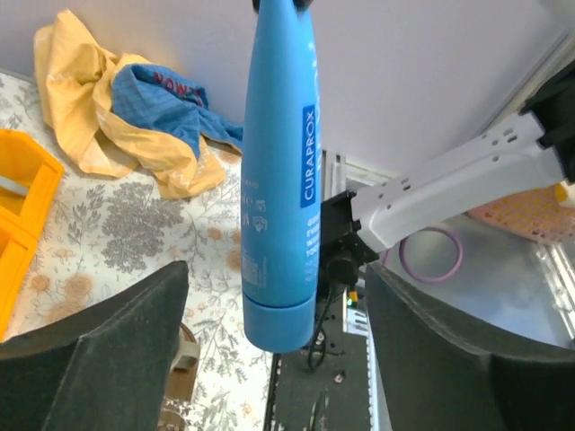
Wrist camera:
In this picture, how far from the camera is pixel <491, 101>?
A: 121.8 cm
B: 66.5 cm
B
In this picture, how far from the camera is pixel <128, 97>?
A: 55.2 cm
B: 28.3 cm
A
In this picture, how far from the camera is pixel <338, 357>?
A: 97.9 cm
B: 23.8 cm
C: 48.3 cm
C
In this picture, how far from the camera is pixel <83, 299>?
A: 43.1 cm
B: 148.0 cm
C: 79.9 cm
A
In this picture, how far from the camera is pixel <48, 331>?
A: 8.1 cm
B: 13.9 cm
A
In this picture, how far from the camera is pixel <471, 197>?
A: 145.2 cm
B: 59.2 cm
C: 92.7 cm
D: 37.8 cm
D
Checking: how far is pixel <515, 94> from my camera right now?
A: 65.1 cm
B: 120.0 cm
A
